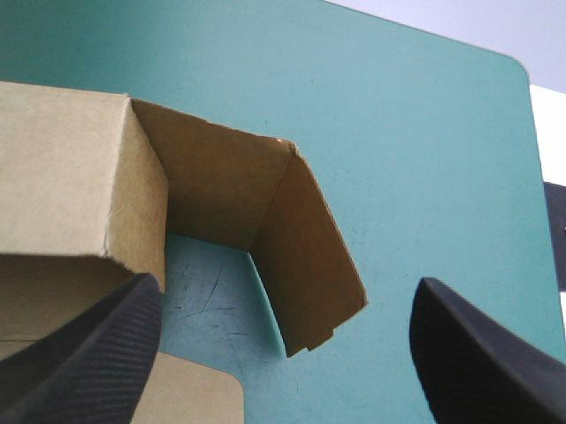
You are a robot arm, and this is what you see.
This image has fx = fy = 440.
Kindly provide the distance between the point at (147, 404) and the point at (376, 377). Answer in cm. Answer in a sentence.
=> Measured in 3D, the distance from the point at (147, 404) to the point at (376, 377) is 19.8 centimeters.
What's the z-distance of the point at (367, 51) from the camera, in cm? Answer in a sentence.
=> Measured from the camera, the point at (367, 51) is 57.1 centimeters away.
Can you tell if the point at (376, 377) is closer to the camera than the point at (295, 30)? (Y/N)
=> Y
Is the point at (229, 174) nearer to the point the photo was taken from than the point at (191, 400)? (Y/N)
=> Y
I need the actual distance from the point at (367, 51) to the point at (191, 400), not the on-screen one. Answer in cm. Answer in a sentence.
=> A string stretched from the point at (367, 51) to the point at (191, 400) would measure 45.1 centimeters.
What distance separates the point at (355, 196) from the point at (295, 30), in cm? Answer in a sentence.
=> In the real scene, the point at (355, 196) and the point at (295, 30) are separated by 23.5 centimeters, point to point.
